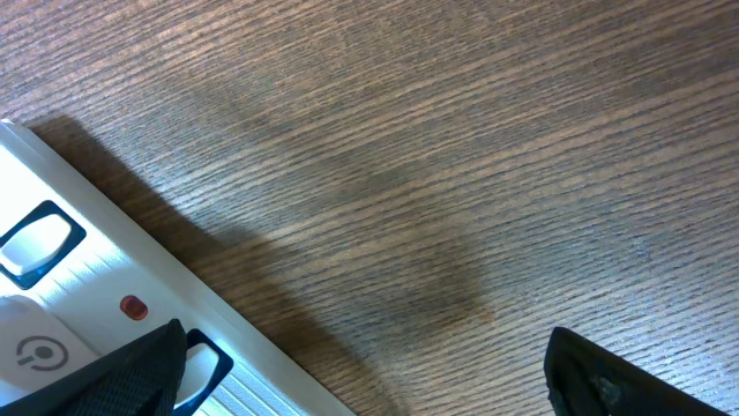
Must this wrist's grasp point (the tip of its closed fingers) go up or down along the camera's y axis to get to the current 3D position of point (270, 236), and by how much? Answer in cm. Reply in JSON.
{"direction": "up", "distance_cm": 2.6}

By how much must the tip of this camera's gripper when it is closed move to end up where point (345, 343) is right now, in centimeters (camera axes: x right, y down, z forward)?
(-0.6, 0.8, 2.3)

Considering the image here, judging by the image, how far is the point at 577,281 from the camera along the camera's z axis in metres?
0.11

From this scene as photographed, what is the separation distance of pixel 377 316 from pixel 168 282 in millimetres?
61

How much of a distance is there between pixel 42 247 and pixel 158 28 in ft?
0.24

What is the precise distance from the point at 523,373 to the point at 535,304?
2.2cm

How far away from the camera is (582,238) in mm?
113

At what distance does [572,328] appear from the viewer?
11.4 cm

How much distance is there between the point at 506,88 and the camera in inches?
4.42

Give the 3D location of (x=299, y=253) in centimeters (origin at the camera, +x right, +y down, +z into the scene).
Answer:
(-2.1, 1.5, 11.7)

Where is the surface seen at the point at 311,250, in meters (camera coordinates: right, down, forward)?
(-0.017, 0.014, 0.117)

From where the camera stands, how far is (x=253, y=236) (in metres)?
0.12

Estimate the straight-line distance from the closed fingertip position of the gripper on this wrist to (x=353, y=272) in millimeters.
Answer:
27

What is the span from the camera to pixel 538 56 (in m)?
0.11

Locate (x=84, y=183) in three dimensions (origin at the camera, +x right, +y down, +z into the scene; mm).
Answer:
(-87, -7, 115)

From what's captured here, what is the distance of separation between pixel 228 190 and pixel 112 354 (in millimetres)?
56

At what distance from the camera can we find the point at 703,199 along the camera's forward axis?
0.11 meters

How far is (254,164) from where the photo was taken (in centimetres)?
11.7

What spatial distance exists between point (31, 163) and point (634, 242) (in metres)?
0.18

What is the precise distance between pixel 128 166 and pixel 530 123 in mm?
126

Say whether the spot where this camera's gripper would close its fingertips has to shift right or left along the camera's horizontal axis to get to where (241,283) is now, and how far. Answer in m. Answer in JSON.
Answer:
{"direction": "left", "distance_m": 0.039}

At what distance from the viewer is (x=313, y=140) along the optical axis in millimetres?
116
